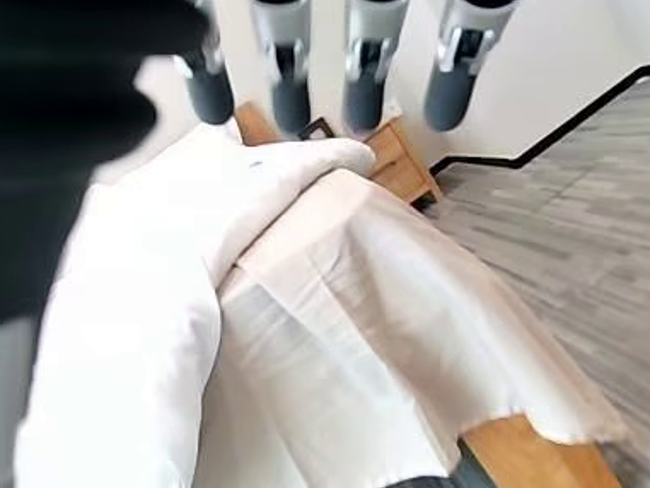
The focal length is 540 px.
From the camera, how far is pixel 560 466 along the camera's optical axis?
669 millimetres

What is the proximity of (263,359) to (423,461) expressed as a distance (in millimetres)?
209

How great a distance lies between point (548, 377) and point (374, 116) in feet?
1.72

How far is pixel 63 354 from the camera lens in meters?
0.59

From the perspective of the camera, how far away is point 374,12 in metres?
0.14

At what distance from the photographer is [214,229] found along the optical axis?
25.55 inches

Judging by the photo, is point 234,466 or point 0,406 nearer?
point 0,406

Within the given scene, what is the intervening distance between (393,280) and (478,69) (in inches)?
19.54

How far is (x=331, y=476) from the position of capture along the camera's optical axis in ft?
2.07

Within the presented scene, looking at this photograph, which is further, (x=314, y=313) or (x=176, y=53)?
(x=314, y=313)

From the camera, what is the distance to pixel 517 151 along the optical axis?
2037 millimetres

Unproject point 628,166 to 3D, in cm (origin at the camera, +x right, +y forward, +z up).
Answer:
(80.7, 146.0, 20.9)

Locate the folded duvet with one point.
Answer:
(178,273)

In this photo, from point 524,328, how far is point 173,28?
0.63 meters

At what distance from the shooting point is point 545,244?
4.455 ft

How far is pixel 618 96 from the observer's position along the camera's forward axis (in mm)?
1974

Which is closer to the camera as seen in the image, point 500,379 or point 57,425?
point 57,425

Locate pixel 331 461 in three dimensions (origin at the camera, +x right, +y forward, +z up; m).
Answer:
(0.007, 0.631, -0.247)
